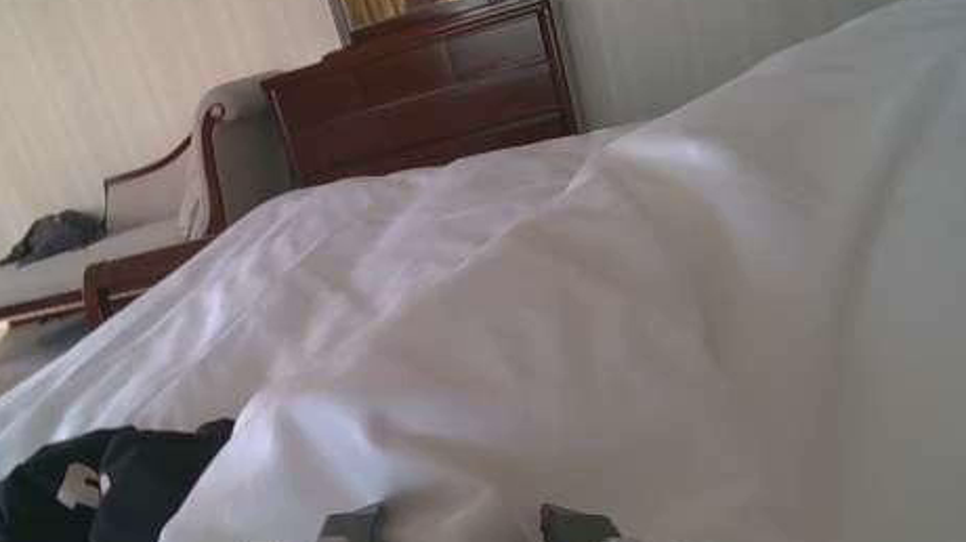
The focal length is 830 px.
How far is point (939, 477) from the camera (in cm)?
29.1
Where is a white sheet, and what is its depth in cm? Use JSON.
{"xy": [786, 326], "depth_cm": 34.8}
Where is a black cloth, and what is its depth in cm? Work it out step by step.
Position in the image: (64, 232)
Endpoints: (13, 247), (99, 220)
Size in the image = sqrt((99 - 13)^2 + (247 - 220)^2) = 90 px
Actual size: about 43.9 cm
Distance from the camera = focal length * actual size / size in the image = 830 * 43.9 / 90 = 404.9 cm
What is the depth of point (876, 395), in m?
0.324
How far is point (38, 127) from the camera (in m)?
4.046
